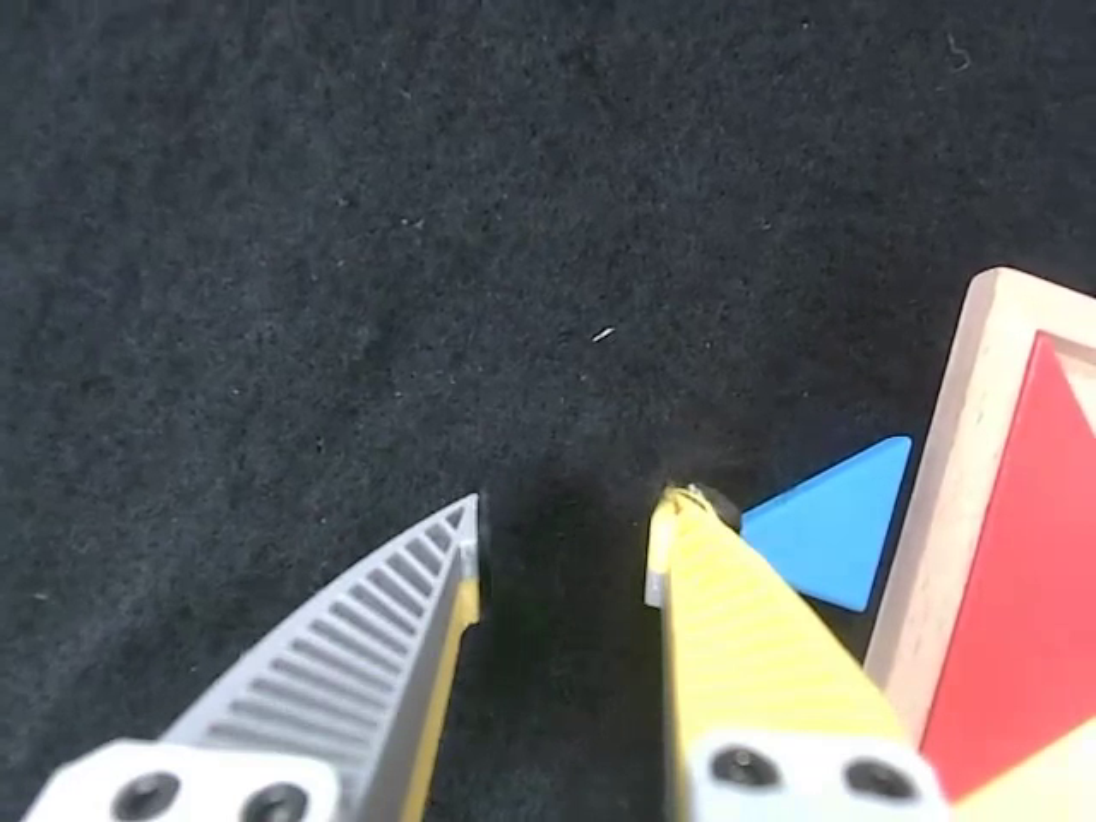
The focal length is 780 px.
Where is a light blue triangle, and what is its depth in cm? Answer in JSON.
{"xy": [834, 523], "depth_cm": 14.3}
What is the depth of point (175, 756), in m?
0.076
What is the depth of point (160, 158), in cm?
14.1
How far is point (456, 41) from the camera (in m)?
0.147
